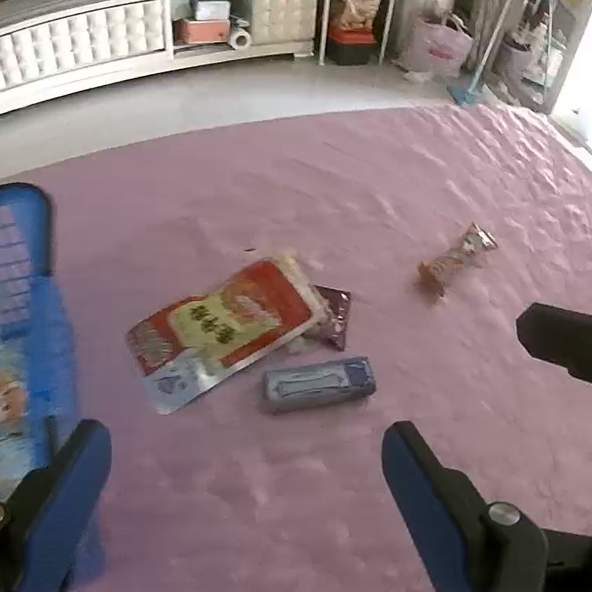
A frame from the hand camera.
If you widened the canvas to add room next to the orange wrapped snack on the side away from the grey-blue bar, which edge would you extend, right or left?
1) right
2) left
1) right
If the image were rotated by four quarter turns, would the orange wrapped snack sit on the right or left?
1) left
2) right
2) right
